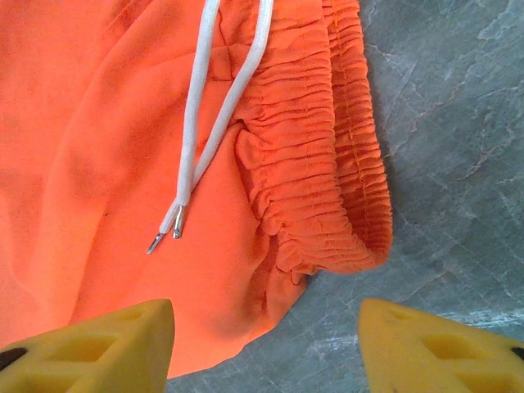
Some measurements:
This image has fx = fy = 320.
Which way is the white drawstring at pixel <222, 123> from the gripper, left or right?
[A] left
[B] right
[A]
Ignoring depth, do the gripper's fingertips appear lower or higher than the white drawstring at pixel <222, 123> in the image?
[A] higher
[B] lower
[B]
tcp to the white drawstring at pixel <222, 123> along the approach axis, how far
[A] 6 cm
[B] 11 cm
[A]
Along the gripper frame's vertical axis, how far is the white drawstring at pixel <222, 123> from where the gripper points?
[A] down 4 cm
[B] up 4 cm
[B]
